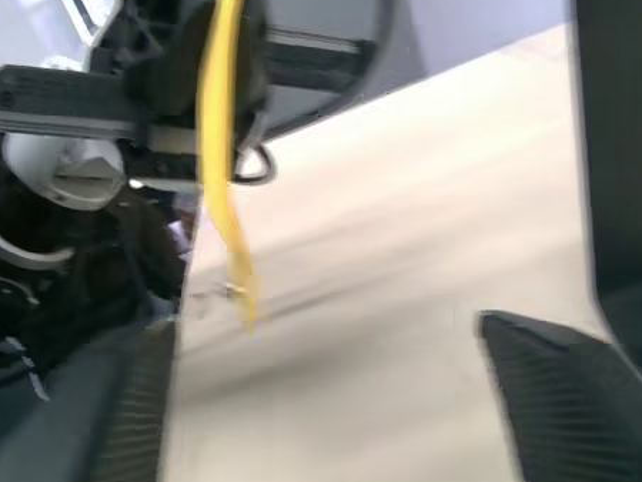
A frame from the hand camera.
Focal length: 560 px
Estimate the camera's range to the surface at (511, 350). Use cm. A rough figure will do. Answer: 9 centimeters
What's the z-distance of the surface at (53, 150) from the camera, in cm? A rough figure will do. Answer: 26 centimeters
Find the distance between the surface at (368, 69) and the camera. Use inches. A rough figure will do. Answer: 7 inches
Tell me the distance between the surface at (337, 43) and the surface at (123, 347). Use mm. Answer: 126 millimeters
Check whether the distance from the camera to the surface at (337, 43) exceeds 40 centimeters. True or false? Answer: False
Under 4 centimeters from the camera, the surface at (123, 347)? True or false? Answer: False
